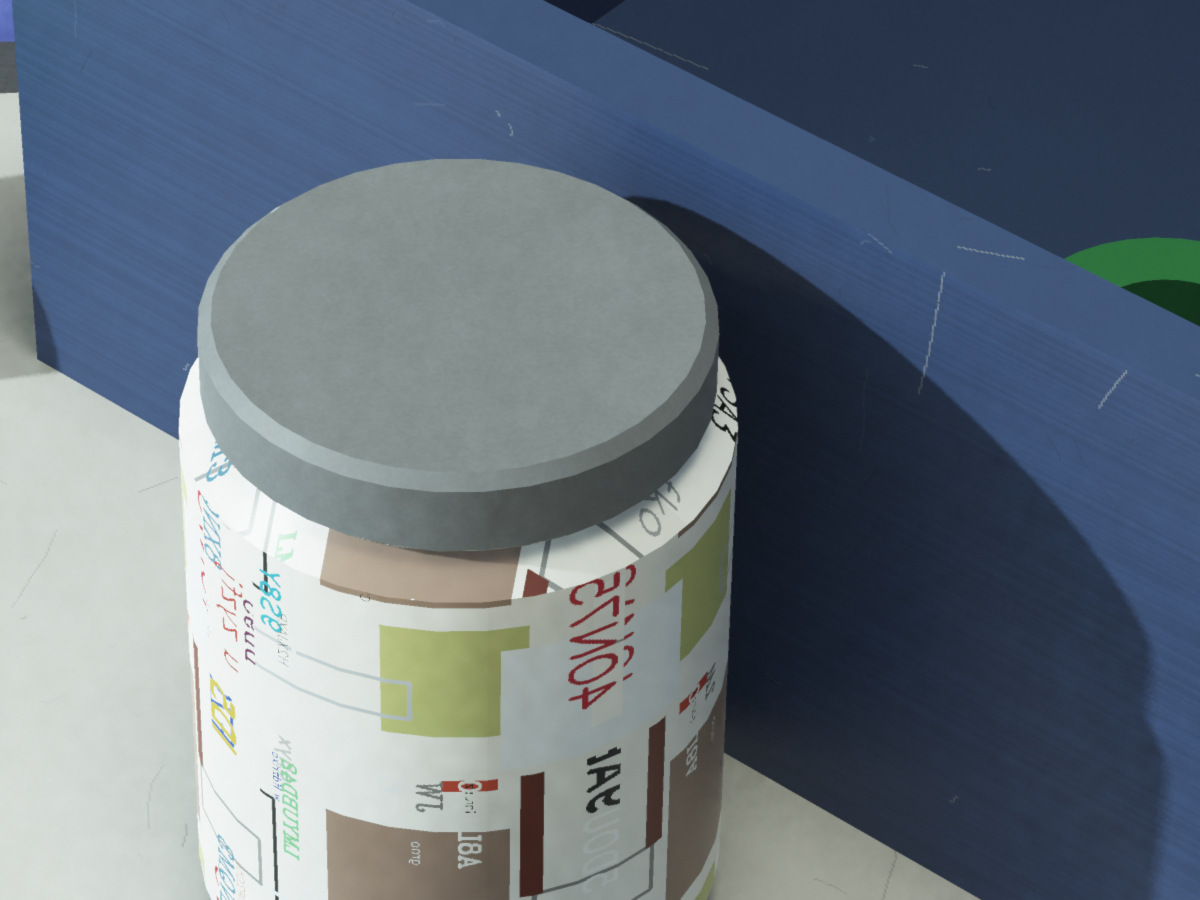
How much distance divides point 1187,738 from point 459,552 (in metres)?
0.117

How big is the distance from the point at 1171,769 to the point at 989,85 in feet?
0.777

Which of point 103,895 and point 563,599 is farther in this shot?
point 103,895

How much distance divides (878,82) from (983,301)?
0.778 ft

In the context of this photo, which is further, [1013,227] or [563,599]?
[1013,227]

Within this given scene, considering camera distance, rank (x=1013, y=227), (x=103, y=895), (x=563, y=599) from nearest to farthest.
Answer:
(x=563, y=599)
(x=103, y=895)
(x=1013, y=227)

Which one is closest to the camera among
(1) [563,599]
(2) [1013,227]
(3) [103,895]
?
(1) [563,599]

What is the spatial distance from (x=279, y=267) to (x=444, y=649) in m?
0.064

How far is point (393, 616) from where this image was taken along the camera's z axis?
74.7cm

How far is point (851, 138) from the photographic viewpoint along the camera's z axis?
3.210 feet

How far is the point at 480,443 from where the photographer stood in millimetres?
740

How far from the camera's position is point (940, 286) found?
764 millimetres

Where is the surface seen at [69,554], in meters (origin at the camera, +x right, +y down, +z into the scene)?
(-0.090, 0.018, 0.891)

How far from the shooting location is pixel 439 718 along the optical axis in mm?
759

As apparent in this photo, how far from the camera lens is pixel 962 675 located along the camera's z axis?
80.7cm

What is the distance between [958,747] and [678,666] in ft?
0.206

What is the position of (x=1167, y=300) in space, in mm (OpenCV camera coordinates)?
(100, -26, 921)

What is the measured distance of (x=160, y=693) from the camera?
86.6 cm

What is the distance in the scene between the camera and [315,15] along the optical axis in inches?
32.58

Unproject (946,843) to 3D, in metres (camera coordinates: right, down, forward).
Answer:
(0.055, 0.063, 0.831)

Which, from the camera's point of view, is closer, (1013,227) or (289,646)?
(289,646)

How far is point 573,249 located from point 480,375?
3.2cm

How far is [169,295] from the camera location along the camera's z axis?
89.4cm
